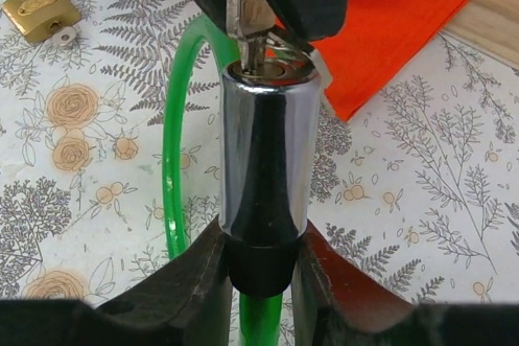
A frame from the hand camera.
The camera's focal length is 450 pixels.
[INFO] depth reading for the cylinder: 89 millimeters.
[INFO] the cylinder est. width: 20 millimeters.
